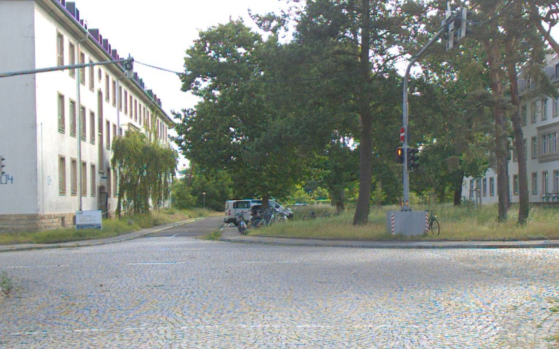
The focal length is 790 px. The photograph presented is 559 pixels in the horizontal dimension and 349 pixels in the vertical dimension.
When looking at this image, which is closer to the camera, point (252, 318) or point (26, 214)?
point (252, 318)

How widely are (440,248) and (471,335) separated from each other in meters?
16.8

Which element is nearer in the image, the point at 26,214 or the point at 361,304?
the point at 361,304

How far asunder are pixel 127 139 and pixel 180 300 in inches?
1913

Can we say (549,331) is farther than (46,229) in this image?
No

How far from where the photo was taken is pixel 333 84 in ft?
113

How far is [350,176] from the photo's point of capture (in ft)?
249

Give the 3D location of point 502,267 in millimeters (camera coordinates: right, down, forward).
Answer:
(5114, 2045, 17860)

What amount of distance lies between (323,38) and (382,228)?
8.84 meters

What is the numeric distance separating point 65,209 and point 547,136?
49.2 metres

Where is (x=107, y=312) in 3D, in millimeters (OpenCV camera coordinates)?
(-2501, 1902, 11533)

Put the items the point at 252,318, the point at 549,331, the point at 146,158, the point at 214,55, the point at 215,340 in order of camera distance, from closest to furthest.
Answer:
the point at 215,340, the point at 549,331, the point at 252,318, the point at 214,55, the point at 146,158

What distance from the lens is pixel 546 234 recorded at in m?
29.2

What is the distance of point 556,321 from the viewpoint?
10324 mm

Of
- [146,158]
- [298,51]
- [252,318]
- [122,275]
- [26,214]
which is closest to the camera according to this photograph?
[252,318]

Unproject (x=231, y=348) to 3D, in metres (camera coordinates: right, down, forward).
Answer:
(-0.50, 1.74, 8.26)

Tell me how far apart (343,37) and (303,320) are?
1010 inches

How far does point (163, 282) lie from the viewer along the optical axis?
15.5 m

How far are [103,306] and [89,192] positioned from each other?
43.0 meters

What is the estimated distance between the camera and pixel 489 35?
93.4ft

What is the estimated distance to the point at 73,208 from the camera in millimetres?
49127

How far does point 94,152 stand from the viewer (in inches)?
2199

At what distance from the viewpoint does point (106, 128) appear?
60.8m
